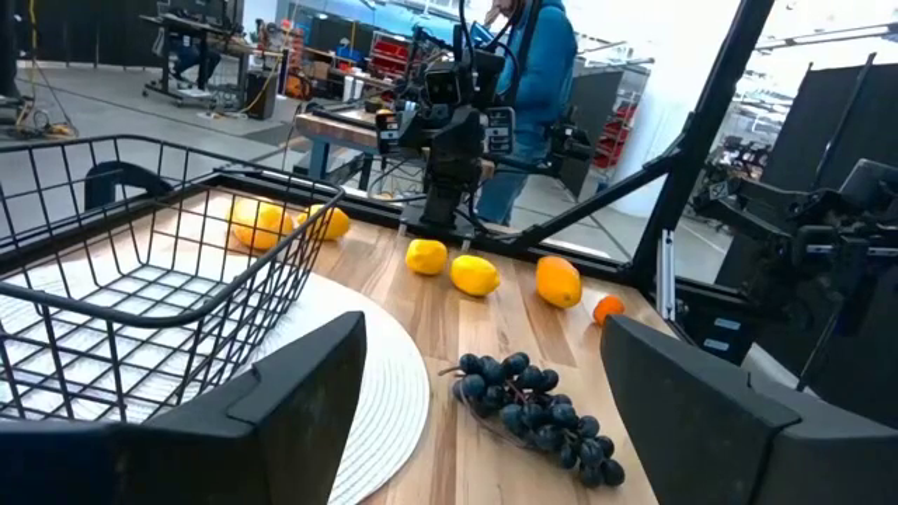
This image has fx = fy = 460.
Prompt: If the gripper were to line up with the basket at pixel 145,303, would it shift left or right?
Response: To center on the basket at pixel 145,303, the arm must translate left.

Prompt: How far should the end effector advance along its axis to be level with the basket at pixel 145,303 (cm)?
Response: In the gripper's forward direction, the gap from the tips to the basket at pixel 145,303 measures 26.4 centimeters.

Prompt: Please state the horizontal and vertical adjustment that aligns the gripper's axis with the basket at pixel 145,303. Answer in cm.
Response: In gripper coordinates, pointing the fingers straight at the basket at pixel 145,303 calls for a shift of 28.4 centimeters left and 12.1 centimeters down.

